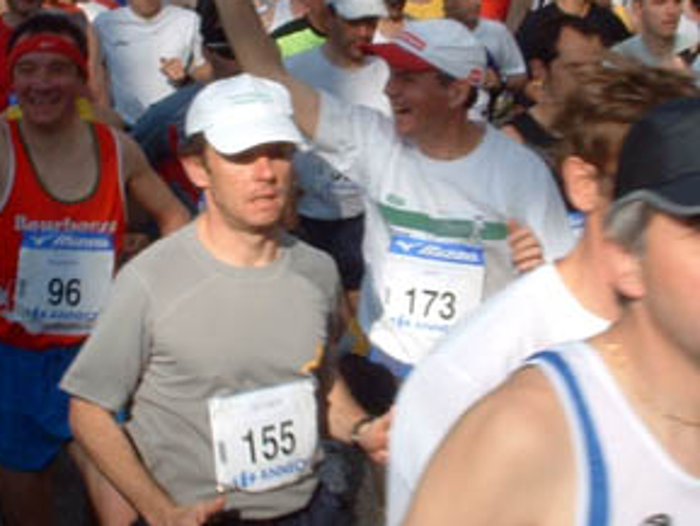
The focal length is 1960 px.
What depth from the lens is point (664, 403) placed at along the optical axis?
8.09ft

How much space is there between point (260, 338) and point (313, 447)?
28cm

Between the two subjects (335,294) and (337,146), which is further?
(337,146)

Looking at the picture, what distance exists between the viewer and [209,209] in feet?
14.3

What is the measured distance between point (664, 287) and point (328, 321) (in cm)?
209

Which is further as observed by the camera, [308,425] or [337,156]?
[337,156]

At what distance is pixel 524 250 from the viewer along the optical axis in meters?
5.02

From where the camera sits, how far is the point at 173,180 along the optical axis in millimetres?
7761

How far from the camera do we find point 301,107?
541 cm

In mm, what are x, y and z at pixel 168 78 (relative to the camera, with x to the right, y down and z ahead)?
(-951, -964, 10213)

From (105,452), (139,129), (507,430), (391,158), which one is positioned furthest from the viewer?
(139,129)

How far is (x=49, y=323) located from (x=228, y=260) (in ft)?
3.95

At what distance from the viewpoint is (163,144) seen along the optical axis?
7.34 meters

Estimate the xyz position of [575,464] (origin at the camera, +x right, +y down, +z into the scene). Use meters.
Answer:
(0.27, 0.25, 2.42)

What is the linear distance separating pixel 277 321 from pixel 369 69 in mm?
3832

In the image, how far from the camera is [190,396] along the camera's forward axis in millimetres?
4248

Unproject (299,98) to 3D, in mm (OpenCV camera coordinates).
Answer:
(-141, -457, 5430)

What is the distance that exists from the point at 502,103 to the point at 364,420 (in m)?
9.67

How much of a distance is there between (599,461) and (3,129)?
3341 mm

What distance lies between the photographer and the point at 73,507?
288 inches

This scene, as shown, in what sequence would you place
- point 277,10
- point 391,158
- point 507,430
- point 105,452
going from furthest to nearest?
point 277,10 > point 391,158 > point 105,452 > point 507,430

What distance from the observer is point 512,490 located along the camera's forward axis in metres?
2.38

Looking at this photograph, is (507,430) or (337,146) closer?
(507,430)
